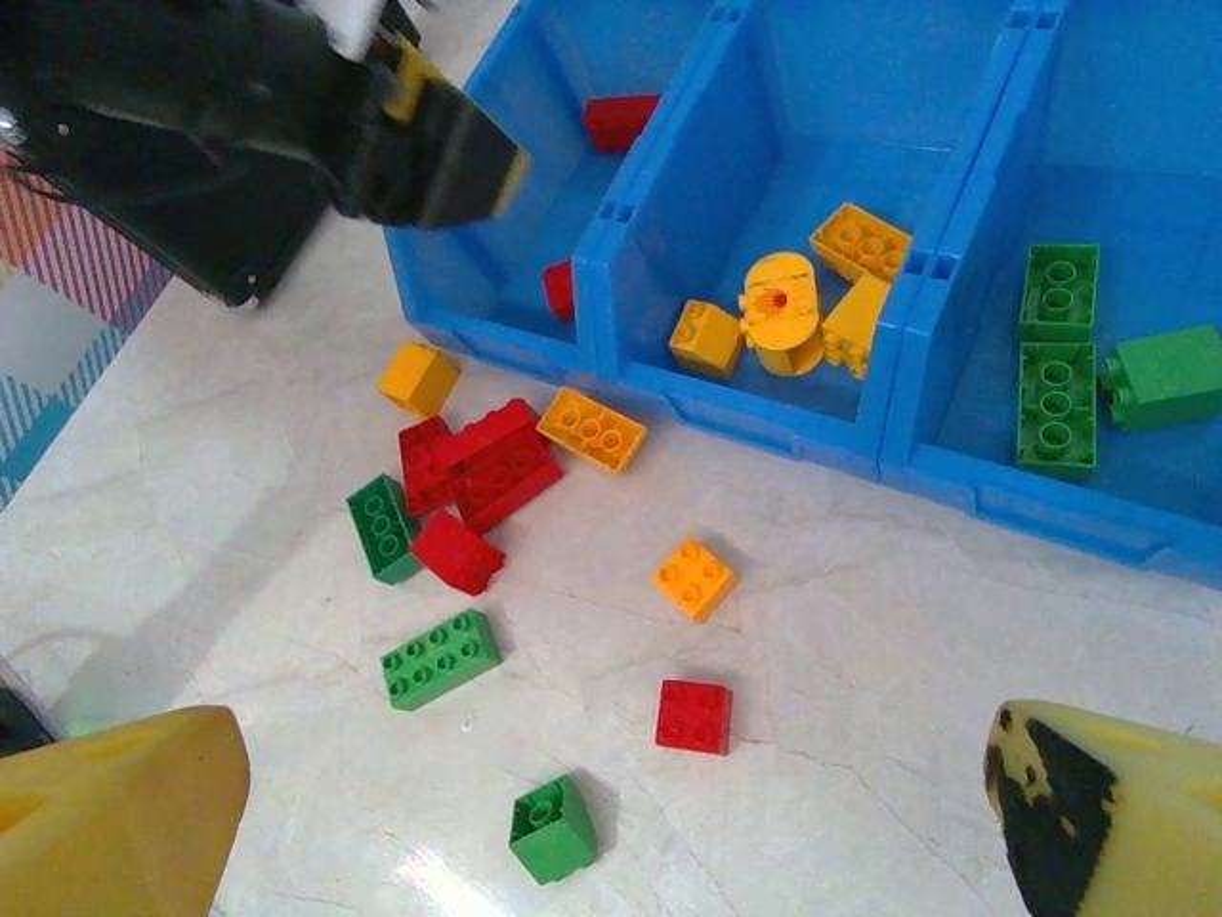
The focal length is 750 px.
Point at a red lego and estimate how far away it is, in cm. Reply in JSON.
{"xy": [694, 707], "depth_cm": 36.1}
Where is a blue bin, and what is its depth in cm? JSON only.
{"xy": [1100, 151], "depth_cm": 40.1}
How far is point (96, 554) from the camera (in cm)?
58.6
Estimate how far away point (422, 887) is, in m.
0.391
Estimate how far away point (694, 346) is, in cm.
42.5
